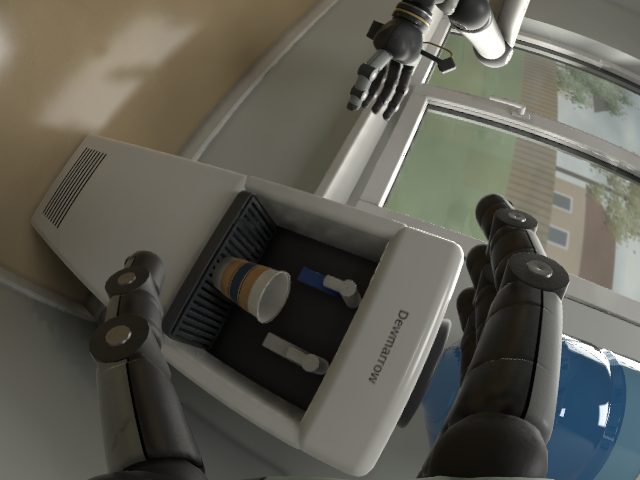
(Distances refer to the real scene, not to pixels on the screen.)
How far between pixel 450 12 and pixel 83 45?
35.04 inches

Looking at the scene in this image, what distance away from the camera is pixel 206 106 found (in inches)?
44.51

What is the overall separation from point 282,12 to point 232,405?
153.9 cm

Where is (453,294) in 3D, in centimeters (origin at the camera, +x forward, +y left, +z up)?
(69.0, -29.8, -12.2)

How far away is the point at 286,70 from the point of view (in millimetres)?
1196

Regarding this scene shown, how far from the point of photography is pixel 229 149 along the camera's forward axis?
3.456 feet

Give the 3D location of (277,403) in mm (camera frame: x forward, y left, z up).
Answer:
(395, 56, -214)

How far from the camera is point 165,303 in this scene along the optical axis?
1.430ft

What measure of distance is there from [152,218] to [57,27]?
0.64m

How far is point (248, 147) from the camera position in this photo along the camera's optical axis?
1035 mm

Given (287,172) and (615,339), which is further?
(287,172)

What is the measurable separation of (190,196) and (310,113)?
659 millimetres

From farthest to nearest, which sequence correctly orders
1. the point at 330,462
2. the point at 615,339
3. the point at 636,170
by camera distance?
the point at 636,170 > the point at 615,339 > the point at 330,462

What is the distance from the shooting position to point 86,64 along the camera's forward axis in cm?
66.0

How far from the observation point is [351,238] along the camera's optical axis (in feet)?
1.54

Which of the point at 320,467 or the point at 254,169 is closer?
the point at 320,467

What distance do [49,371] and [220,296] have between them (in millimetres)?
361

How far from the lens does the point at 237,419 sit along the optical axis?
66.7cm

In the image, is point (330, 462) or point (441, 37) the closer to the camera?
point (330, 462)

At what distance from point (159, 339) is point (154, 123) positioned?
3.532ft

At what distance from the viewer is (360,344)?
35.5 centimetres

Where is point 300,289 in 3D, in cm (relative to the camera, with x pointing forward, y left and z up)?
(51.7, 3.1, -7.8)

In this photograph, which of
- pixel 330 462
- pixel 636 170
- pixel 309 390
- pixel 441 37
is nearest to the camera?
pixel 330 462
